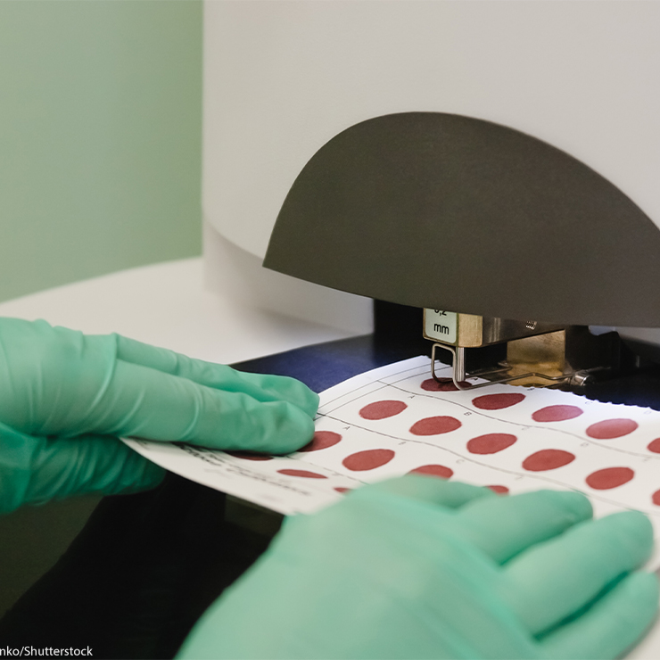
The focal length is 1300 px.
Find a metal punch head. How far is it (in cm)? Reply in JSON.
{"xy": [480, 374], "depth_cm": 43.4}
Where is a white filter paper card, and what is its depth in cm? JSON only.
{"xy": [506, 451], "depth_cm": 37.7}
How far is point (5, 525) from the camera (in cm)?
38.2
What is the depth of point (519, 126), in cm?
38.4
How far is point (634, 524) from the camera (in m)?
0.324
